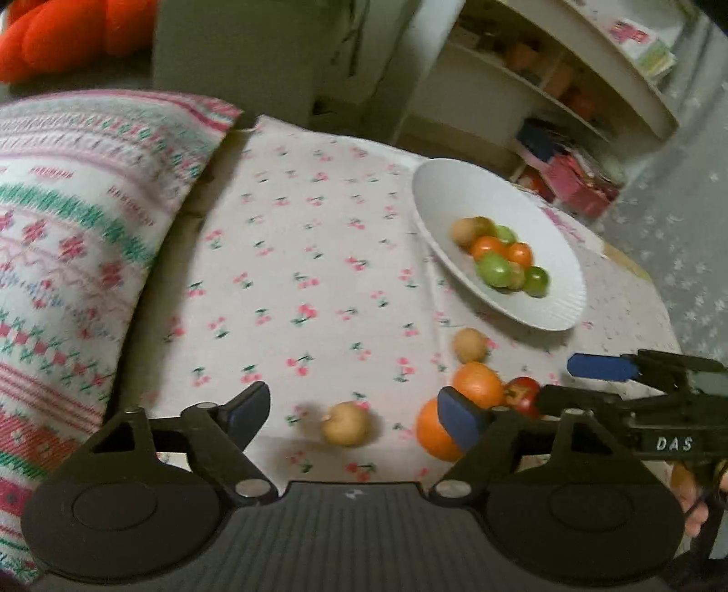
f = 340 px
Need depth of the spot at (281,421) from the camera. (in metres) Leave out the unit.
0.183
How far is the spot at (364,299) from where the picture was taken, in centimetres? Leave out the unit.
24.9
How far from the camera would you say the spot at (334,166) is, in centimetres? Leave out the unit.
32.4
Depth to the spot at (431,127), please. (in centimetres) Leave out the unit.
118.5
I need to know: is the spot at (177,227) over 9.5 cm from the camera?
yep
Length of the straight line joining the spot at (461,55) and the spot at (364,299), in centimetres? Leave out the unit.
119.4
